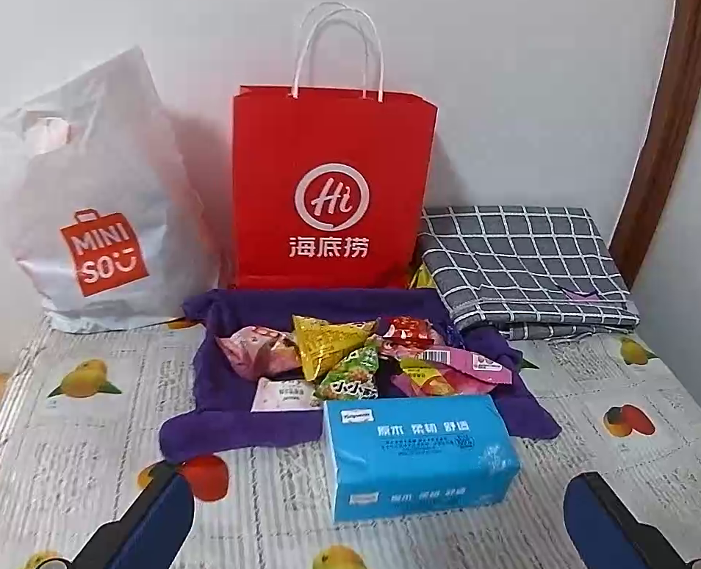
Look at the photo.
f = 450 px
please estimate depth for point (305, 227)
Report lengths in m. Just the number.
0.534

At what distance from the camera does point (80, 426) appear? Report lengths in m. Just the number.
0.379

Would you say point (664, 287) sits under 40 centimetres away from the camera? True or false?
False.

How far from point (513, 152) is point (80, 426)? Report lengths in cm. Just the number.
69.0

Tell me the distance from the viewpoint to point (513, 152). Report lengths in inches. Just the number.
25.9

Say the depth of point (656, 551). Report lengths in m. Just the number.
0.061

